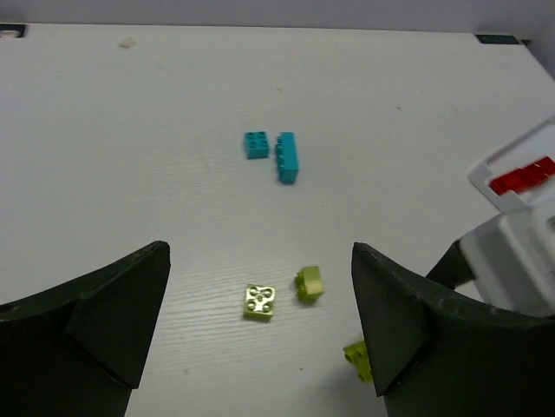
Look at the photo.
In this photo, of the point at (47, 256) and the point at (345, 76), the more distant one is the point at (345, 76).
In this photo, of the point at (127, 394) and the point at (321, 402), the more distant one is the point at (321, 402).
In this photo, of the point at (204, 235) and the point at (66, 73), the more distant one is the point at (66, 73).
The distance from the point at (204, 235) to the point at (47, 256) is 17.4 cm.
